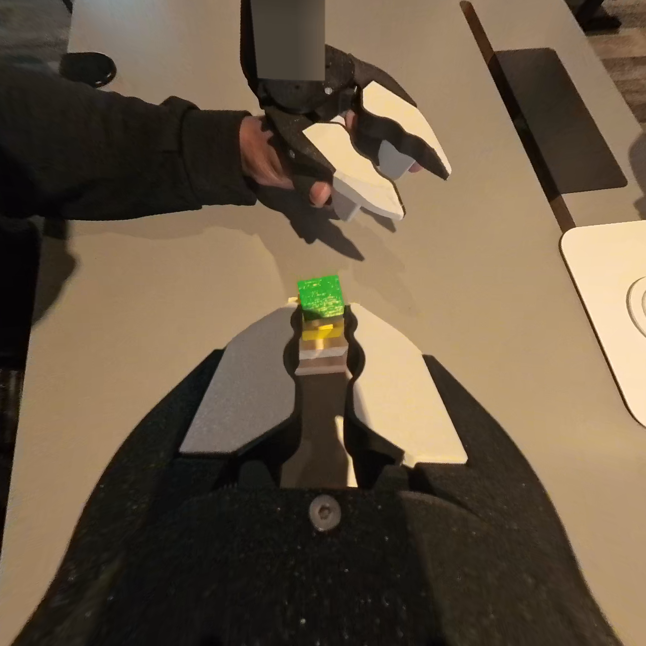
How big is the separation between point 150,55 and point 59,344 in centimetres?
40.6

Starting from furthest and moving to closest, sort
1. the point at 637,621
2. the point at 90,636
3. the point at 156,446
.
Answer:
the point at 637,621 > the point at 156,446 > the point at 90,636

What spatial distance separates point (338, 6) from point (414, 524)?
64.0 cm

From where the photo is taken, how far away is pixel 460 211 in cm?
32.4

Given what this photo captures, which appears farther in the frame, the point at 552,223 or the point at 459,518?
the point at 552,223

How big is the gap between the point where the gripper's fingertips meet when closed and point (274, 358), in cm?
6.1

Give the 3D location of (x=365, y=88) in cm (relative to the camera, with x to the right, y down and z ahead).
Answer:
(3.2, -17.8, 20.6)

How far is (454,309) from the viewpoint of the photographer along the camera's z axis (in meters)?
0.29

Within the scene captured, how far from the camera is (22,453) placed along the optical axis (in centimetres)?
23.6

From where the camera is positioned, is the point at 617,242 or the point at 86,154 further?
the point at 617,242

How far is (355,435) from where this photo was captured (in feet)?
0.23

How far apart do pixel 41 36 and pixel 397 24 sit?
7.485 ft

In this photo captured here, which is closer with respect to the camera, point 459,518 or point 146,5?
point 459,518

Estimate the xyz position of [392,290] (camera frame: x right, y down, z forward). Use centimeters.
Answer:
(7.5, -3.5, 29.3)

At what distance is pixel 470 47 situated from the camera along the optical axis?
1.326ft

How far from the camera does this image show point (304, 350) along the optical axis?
146 millimetres

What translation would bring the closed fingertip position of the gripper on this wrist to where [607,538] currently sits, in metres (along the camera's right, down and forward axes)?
(0.247, 0.198, 0.092)

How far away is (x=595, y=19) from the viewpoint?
167.4 cm

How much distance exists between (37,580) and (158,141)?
0.38m

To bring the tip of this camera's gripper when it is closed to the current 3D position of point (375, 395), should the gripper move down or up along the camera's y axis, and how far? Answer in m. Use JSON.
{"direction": "down", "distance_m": 0.031}

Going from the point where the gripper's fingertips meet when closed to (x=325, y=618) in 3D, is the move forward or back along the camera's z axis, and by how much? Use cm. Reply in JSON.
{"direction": "back", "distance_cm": 10.5}

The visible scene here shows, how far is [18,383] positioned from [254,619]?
0.36 m

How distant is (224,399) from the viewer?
2.92 inches

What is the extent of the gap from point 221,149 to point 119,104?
0.335 ft

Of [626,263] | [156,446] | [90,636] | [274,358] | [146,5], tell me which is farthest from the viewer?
[146,5]

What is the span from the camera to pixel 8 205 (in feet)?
0.89

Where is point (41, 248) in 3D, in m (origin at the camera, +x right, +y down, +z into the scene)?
(-0.300, -0.080, 0.289)
